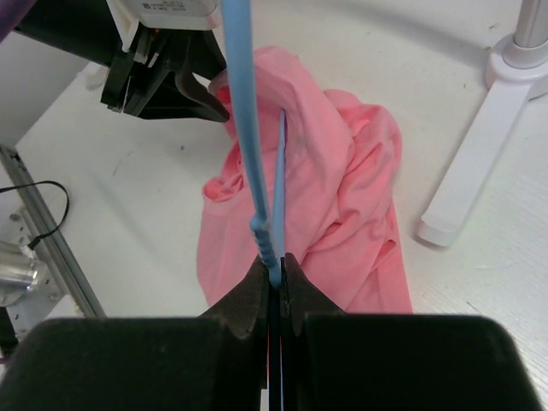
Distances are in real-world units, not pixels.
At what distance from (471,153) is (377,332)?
30.0 centimetres

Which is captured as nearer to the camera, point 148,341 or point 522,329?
point 148,341

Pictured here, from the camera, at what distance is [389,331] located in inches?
1.30

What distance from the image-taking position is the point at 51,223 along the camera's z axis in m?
0.49

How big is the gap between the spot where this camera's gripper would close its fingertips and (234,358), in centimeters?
10.5

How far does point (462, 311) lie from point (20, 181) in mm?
655

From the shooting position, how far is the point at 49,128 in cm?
58.3

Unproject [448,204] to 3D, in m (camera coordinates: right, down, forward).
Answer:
(0.140, -0.003, 0.276)

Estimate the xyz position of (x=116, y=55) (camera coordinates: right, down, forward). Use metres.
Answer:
(-0.095, -0.090, 0.197)

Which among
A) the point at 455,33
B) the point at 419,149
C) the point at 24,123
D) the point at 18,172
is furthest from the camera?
the point at 24,123

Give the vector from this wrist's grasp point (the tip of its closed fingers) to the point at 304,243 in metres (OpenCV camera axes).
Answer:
(0.022, 0.005, 0.115)

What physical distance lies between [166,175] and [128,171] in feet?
0.24

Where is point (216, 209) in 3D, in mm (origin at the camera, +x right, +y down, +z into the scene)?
(-64, 2, 346)

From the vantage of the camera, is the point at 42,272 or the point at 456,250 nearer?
the point at 456,250

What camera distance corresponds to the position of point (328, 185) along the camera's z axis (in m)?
0.26

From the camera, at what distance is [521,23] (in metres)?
0.26

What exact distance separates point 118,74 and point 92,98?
1.391 feet

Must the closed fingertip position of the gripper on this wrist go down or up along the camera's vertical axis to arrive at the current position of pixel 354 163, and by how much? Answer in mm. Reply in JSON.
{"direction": "up", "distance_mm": 61}

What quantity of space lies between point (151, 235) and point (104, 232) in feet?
0.28

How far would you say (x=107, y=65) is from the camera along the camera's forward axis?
0.710ft

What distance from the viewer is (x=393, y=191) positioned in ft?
1.03

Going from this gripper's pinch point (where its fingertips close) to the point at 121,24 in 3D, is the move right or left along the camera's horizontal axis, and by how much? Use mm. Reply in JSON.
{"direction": "left", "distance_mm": 85}

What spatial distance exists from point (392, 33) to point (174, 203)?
12.68 inches

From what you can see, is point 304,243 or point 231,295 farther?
point 304,243

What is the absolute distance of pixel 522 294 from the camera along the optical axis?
9.88 inches

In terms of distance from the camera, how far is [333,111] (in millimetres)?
278

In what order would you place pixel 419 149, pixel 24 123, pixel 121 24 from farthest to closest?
pixel 24 123, pixel 419 149, pixel 121 24
